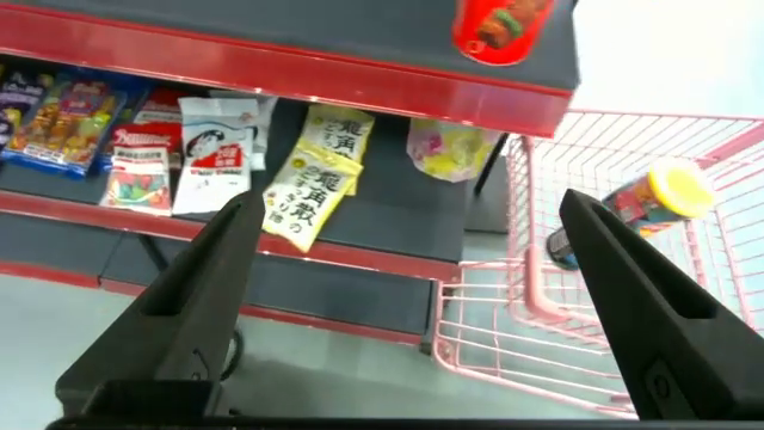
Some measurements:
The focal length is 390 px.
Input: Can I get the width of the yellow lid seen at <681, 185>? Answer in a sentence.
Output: The span of the yellow lid seen at <681, 185> from edge to edge is 64 mm.
